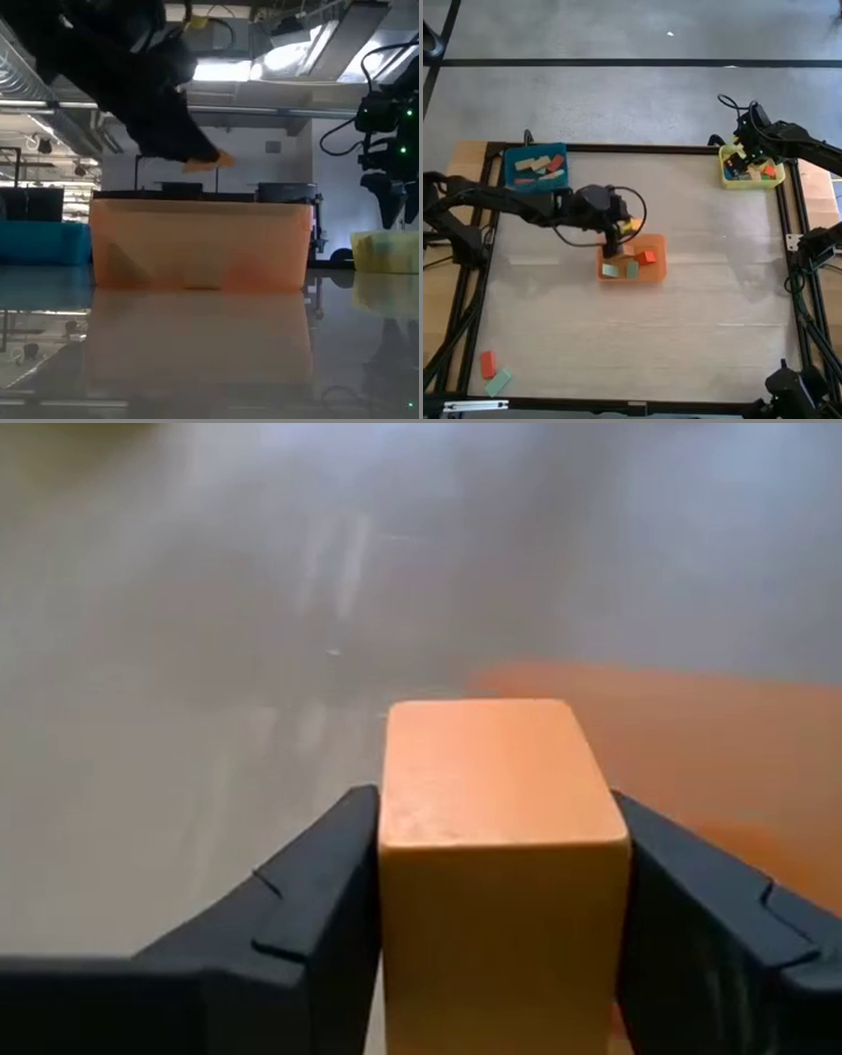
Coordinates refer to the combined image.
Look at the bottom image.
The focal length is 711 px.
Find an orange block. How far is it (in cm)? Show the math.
Pixel: (495, 798)
Endpoints: (381, 895), (626, 895)
Span in the image = 626 - 381 = 245 px
True span ≈ 3.0 cm
Depth = focal length × true span / span in the image = 711 × 3.0 / 245 = 8.7 cm
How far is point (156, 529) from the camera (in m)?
0.329
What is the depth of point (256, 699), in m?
0.276
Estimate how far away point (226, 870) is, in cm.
23.8
